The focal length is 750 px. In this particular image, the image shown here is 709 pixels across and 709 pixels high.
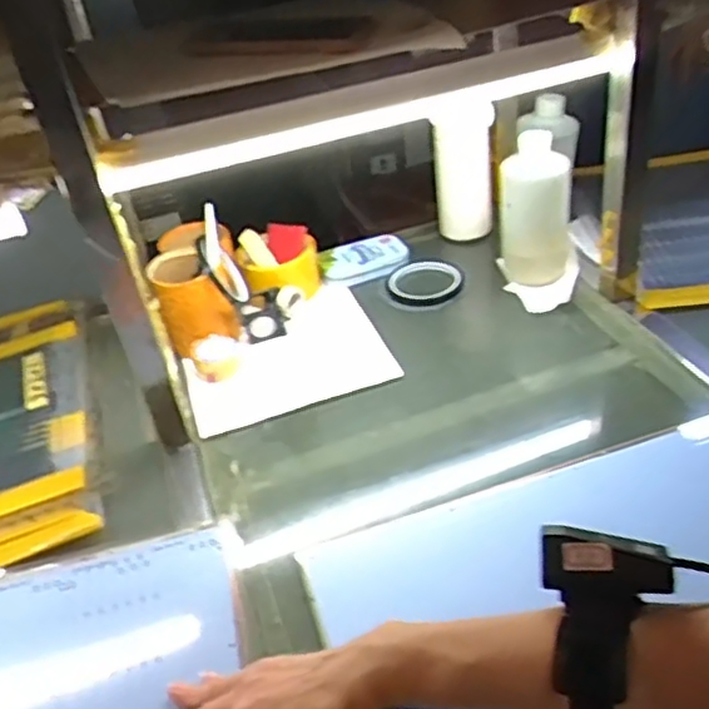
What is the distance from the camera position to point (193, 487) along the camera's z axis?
0.706 meters

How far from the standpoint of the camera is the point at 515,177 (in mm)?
844

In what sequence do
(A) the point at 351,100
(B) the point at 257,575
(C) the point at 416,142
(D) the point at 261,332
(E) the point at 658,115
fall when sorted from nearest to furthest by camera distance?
(B) the point at 257,575
(A) the point at 351,100
(D) the point at 261,332
(E) the point at 658,115
(C) the point at 416,142

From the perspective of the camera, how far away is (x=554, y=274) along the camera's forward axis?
36.10 inches

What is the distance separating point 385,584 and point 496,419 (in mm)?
218

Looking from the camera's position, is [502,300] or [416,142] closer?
[502,300]

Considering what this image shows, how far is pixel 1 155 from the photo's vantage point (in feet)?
1.863

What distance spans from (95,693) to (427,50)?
57.7cm

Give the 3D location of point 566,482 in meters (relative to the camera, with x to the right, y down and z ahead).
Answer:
(0.187, 0.113, 0.662)

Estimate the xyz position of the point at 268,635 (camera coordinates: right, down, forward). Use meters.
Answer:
(-0.064, 0.210, 0.563)

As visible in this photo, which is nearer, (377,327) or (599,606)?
(599,606)

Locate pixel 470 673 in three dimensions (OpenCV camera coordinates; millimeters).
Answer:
(64, 175, 413)

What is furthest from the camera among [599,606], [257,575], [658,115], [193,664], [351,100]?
[658,115]

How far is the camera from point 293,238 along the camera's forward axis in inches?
38.15

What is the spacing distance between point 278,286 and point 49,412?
0.302m

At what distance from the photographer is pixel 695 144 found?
110.1cm

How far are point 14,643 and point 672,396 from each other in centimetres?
62.5

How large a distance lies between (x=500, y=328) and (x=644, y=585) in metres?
0.481

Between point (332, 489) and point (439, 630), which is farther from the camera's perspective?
point (332, 489)

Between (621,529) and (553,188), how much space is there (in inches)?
15.20

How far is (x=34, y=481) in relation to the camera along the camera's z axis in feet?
2.345

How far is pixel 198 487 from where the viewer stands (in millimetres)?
703

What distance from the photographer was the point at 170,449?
75.0 centimetres
